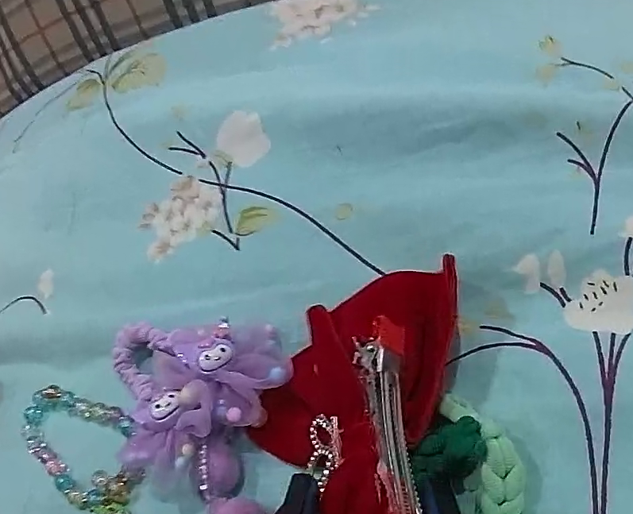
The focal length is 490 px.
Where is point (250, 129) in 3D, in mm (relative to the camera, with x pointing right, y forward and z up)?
(-31, 223, 60)

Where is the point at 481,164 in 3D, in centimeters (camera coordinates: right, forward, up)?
(5.7, 16.6, 3.5)

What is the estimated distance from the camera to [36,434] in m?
0.182

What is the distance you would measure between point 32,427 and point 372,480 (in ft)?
0.545

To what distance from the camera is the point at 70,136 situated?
0.904 ft

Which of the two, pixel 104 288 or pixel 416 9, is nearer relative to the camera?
pixel 104 288

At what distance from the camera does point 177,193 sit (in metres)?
0.226

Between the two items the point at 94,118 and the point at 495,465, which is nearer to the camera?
the point at 495,465

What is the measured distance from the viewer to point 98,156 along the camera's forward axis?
257mm

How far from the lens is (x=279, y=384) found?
154 mm

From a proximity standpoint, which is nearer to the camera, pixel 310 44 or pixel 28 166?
pixel 310 44

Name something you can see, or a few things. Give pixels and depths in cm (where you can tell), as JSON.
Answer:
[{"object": "green braid", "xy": [495, 462], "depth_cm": 10.2}, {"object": "red bow", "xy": [380, 454], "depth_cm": 10.6}, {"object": "purple scrunchie", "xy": [190, 399], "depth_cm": 14.5}, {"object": "bead bracelet", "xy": [71, 454]}]

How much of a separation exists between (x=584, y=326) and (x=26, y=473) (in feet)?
0.719

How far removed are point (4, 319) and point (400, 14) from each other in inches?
10.57

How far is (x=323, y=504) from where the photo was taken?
101mm

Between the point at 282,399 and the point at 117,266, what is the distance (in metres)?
0.114

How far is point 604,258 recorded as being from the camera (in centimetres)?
12.9

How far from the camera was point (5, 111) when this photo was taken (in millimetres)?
356
